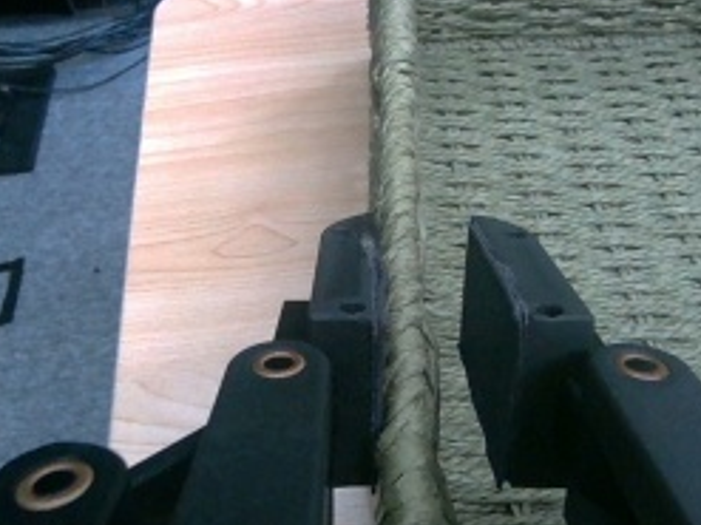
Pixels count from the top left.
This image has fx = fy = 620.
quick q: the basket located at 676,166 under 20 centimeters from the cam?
no
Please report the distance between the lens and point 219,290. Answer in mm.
Roughly 228 millimeters from the viewpoint.
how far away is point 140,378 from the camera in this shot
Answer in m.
0.208 meters, roughly.
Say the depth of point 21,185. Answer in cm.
About 113.3 centimeters.
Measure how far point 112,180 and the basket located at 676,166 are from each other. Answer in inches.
About 41.6 inches.
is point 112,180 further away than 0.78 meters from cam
yes
